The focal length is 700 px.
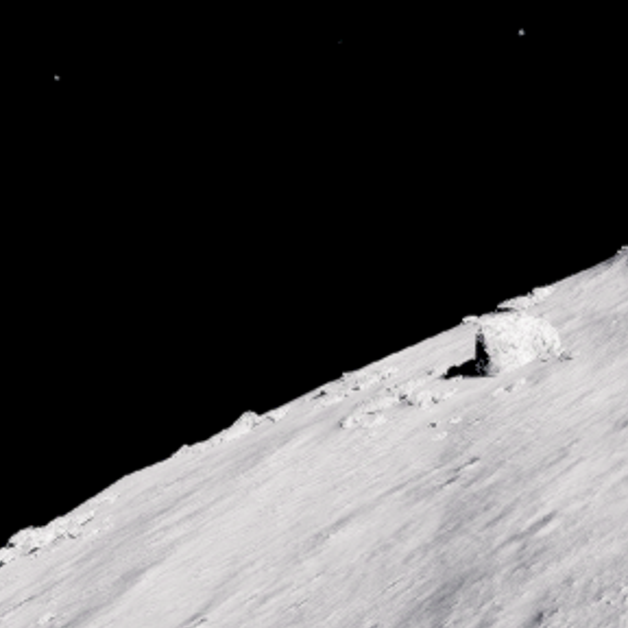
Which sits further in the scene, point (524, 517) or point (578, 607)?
point (524, 517)

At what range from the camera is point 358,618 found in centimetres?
1422

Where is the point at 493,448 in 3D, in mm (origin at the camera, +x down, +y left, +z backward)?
(3720, -5123, -19464)

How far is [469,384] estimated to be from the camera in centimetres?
2741

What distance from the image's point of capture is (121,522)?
32235 mm

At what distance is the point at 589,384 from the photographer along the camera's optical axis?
2048 cm

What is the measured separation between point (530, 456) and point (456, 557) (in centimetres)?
427

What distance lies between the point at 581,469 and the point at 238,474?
60.1ft

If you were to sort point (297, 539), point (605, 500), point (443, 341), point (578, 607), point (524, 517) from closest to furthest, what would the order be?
1. point (578, 607)
2. point (605, 500)
3. point (524, 517)
4. point (297, 539)
5. point (443, 341)

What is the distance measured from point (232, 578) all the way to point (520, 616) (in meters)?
11.1

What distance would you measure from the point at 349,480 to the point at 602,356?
367 inches

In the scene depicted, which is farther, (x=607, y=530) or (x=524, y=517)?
(x=524, y=517)

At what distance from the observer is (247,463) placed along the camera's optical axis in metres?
31.9

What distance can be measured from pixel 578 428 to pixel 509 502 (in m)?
3.42

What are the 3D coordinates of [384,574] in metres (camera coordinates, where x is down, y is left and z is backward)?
(5.46, -1.64, -15.51)

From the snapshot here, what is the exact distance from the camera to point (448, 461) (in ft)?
66.9

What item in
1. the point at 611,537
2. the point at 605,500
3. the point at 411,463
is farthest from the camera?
the point at 411,463

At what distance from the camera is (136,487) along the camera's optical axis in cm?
3706

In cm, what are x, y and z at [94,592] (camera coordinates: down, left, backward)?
(876, 669, -2530)

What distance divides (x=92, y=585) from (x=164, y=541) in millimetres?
2449

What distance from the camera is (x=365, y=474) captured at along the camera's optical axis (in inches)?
910

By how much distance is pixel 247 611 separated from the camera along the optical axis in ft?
58.0

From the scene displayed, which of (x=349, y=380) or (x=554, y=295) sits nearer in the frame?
(x=349, y=380)
